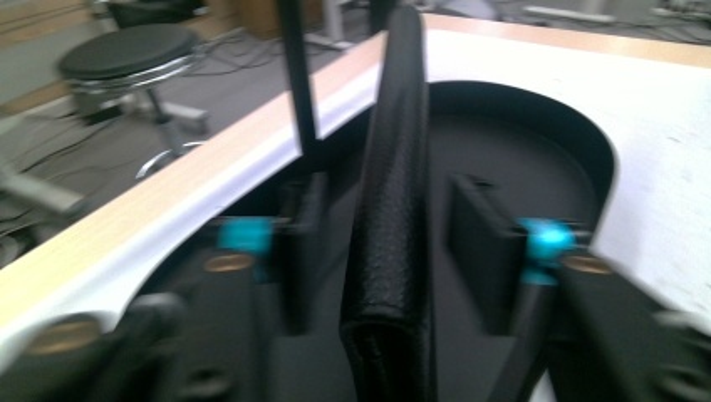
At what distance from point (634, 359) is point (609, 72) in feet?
1.21

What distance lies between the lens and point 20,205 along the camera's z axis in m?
1.23

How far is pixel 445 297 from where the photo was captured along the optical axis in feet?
0.58

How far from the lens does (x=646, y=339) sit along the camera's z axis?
2.15 inches

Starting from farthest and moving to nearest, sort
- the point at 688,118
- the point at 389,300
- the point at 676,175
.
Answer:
the point at 688,118 → the point at 676,175 → the point at 389,300

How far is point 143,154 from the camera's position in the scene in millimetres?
1411

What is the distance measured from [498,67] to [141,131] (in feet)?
5.23

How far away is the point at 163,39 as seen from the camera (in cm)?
85.6

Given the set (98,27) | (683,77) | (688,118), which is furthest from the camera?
(98,27)

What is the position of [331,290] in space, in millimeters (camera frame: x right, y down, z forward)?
(-12, 45, 182)

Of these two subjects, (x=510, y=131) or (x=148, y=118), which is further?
(x=148, y=118)

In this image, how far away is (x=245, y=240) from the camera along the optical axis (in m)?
0.08

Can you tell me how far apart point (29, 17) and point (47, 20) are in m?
0.05

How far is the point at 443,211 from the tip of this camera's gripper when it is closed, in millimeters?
110

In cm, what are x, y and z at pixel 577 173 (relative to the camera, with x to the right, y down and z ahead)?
(14.0, -1.7, 22.9)

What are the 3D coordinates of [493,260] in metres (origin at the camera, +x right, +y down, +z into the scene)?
(0.031, 0.013, 0.082)

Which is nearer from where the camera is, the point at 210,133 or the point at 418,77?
the point at 418,77

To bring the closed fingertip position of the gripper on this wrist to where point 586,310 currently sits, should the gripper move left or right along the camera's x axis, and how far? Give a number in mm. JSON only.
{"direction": "right", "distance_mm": 29}

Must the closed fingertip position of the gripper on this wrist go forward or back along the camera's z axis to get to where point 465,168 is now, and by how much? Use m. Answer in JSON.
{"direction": "forward", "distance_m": 0.130}

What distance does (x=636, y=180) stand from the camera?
225 millimetres

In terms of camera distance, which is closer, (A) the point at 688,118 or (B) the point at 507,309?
(B) the point at 507,309

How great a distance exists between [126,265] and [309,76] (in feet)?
0.49

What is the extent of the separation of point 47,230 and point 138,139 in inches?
19.96

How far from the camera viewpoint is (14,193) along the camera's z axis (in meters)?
1.24

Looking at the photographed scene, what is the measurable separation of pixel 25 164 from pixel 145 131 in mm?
447

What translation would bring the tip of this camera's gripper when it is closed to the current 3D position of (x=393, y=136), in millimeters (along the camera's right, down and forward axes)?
(3, -28, 5)

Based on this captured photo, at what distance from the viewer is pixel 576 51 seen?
37.1cm
